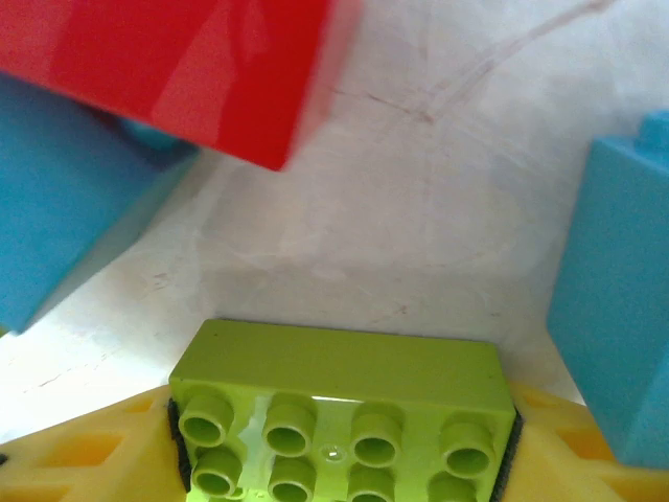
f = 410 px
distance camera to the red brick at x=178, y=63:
39 mm.
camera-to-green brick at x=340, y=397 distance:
73 mm.
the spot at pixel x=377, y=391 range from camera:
74 mm.
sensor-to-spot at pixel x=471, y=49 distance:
62 mm.
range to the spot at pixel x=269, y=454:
80 mm.
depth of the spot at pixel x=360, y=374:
77 mm.
